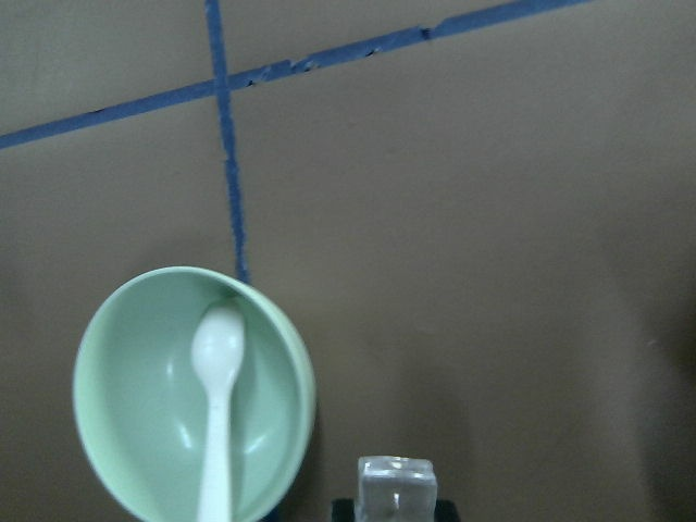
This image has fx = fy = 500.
### Between pixel 348,151 and pixel 239,330, what's the distance, in metres? Round it. Reply in plain English.
Around 0.12m, point to point.

### What distance separates pixel 83,190 from pixel 662,417, in metres? Round it. Reply in plain English.
Just about 0.37m.

### Pixel 83,190 nearer to the lens than pixel 348,151?
No.

### Is pixel 187,313 in front of pixel 646,359, as seen from the camera?
No.

### So how far away from us is pixel 662,417 in this picture, in metres? Round it. Reply in plain English.
Pixel 662,417 sits about 0.24m away.

### Say the depth of pixel 239,330. Give it in metres. Round it. Reply in plain English.
It's about 0.28m away.

### How far is pixel 655,257 to pixel 646,359, in metres? Round it. Reply in plain English.
It's about 0.05m.

